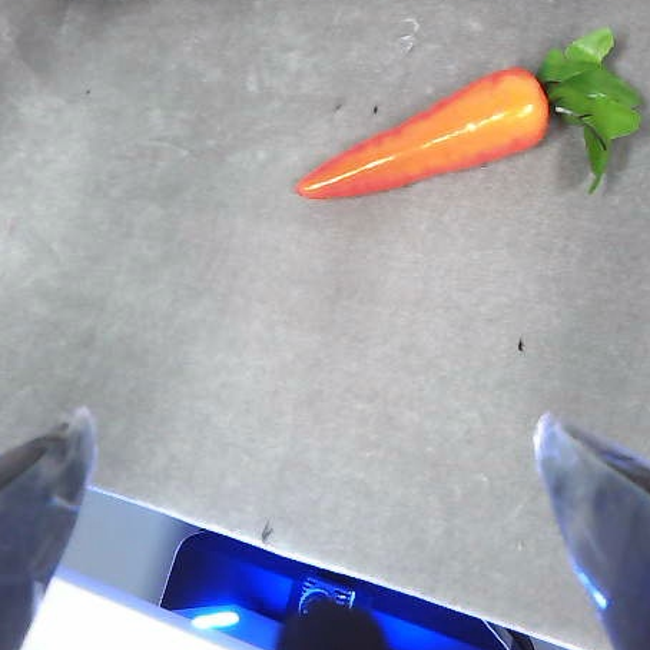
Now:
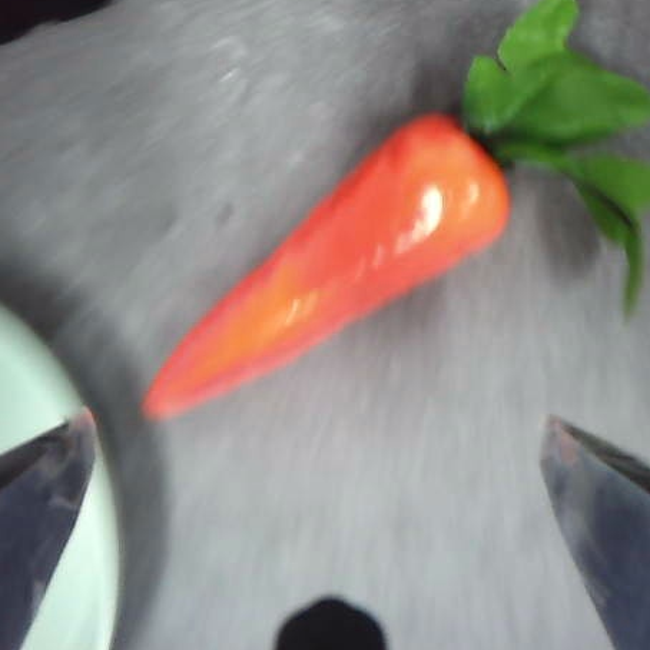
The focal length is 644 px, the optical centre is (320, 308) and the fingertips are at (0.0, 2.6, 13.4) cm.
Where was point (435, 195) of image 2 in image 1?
[510, 104]
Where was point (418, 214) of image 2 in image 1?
[498, 112]
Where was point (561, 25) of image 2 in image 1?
[603, 48]
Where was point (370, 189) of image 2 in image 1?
[474, 95]
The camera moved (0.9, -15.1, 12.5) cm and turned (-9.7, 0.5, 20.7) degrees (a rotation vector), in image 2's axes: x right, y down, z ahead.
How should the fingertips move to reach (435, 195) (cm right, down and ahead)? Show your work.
Same point in image 1: (510, 104)
Lens distortion: small
With the camera's turn undone = (510, 104) rotated by (9.7, -0.5, -20.7) degrees = (408, -81)
Disparity in y = -81 - 195 = -276 px
Pixels from centre = -81 - 308 = -389 px
Depth = (focal length * move down - pixels from centre * move ahead) / disparity = (644 * (-15.1) - (-389) * 12.5) / (-276) = (-9724.4 - (-4862.5)) / (-276) = -4861.9 / (-276) = 17.6 cm
Right of the camera = (x - centre x) * depth / focal length = (435 - 320) * 17.6 / 644 = 3.1 cm
Down from the camera = (y - centre y) * depth / focal length = (195 - 308) * 17.6 / 644 = -3.1 cm
Offset = (right, down, depth) - fingertips = (3.1, -3.1, 17.6) - (0.0, 2.6, 13.4) = (3.1, -5.7, 4.2) cm
Would the fingertips close on that exact spot? no
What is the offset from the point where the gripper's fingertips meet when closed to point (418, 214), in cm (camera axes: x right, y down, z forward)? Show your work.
Same point in image 1: (498, 112)
Lens distortion: small
With the camera's turn undone = (498, 112) rotated by (9.7, -0.5, -20.7) degrees = (398, -67)
Disparity in y = -67 - 214 = -281 px
Pixels from centre = -67 - 308 = -375 px
Depth = (focal length * move down - pixels from centre * move ahead) / disparity = (644 * (-15.1) - (-375) * 12.5) / (-281) = (-9724.4 - (-4687.5)) / (-281) = -5036.9 / (-281) = 17.9 cm
Right of the camera = (x - centre x) * depth / focal length = (418 - 320) * 17.9 / 644 = 2.7 cm
Down from the camera = (y - centre y) * depth / focal length = (214 - 308) * 17.9 / 644 = -2.6 cm
Offset = (right, down, depth) - fingertips = (2.7, -2.6, 17.9) - (0.0, 2.6, 13.4) = (2.7, -5.2, 4.5) cm
Would the fingertips close on that exact spot? no
